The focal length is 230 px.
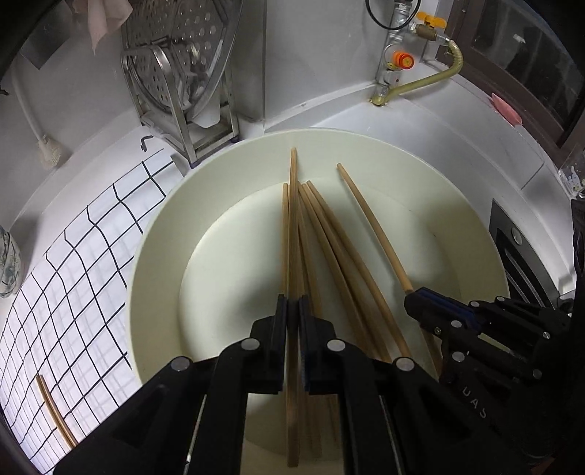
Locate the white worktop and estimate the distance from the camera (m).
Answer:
(421, 121), 0.349 m

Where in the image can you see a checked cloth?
(73,274)

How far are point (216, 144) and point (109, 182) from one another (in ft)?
0.60

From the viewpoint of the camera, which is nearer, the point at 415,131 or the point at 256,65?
the point at 256,65

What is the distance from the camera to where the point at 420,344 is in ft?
0.49

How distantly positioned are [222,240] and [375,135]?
0.972 feet

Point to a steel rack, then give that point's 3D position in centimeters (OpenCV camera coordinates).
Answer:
[183,110], at (-11.5, -14.3, 18.5)

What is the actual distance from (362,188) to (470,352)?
185 millimetres

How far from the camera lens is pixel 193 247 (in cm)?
17.6

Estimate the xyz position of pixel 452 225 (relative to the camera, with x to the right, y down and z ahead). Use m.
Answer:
(0.159, -0.019, 0.181)

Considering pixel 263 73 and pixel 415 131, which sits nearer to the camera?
pixel 263 73

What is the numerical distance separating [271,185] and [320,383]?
7.09 inches

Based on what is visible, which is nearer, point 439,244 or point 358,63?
point 439,244

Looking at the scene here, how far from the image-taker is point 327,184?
0.717ft

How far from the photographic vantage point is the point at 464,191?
0.926ft

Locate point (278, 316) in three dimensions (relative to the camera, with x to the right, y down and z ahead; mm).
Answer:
(-6, 32, 98)

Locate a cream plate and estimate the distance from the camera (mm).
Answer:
[154,263], 129 mm

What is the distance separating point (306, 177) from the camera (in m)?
0.22

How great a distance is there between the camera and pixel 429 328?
114mm

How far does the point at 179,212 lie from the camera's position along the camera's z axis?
148mm

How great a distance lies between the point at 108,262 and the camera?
0.619 feet
